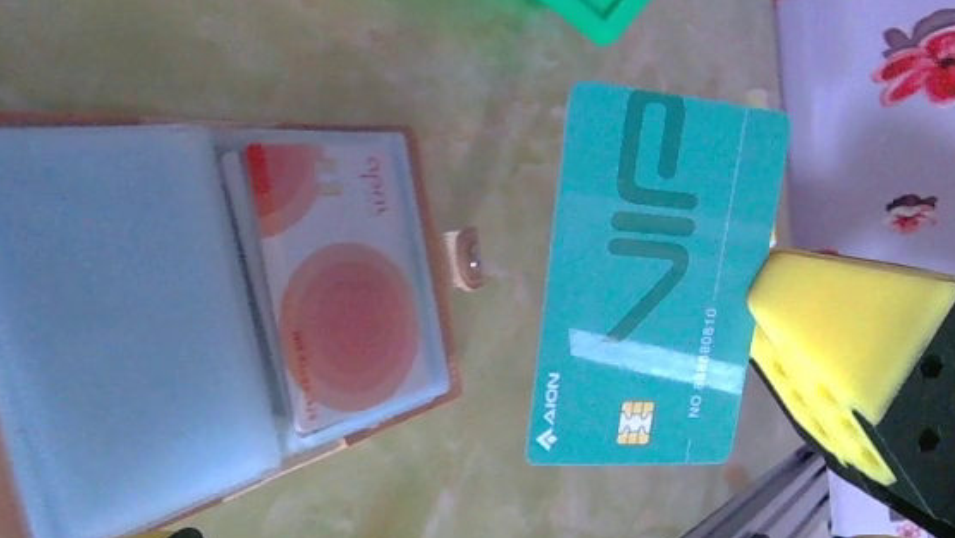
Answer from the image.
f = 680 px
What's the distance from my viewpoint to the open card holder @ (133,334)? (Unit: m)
I'd say 0.163 m.
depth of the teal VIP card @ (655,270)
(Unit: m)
0.151 m or so.
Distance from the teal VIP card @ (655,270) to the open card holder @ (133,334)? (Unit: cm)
It comes to 12.5 cm.
